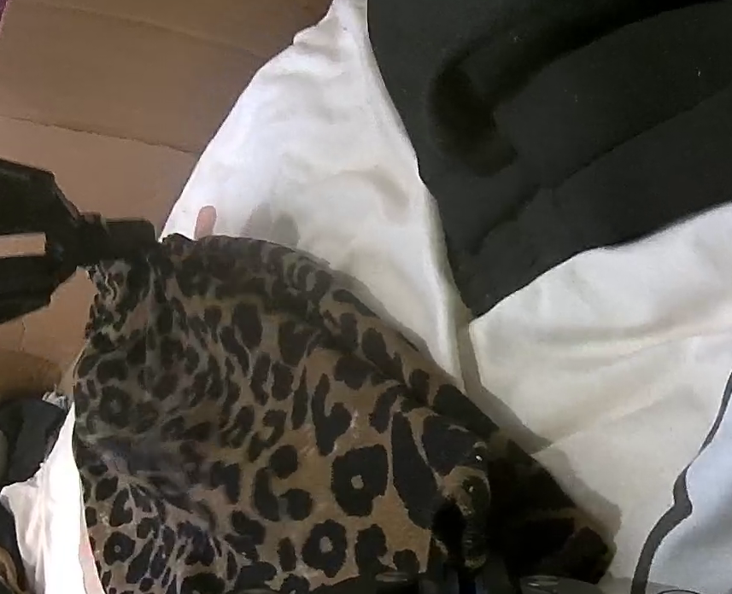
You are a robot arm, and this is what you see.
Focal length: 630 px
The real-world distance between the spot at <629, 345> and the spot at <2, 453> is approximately 35 inches.
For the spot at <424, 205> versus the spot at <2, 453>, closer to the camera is the spot at <424, 205>.
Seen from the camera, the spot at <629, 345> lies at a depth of 6 inches.
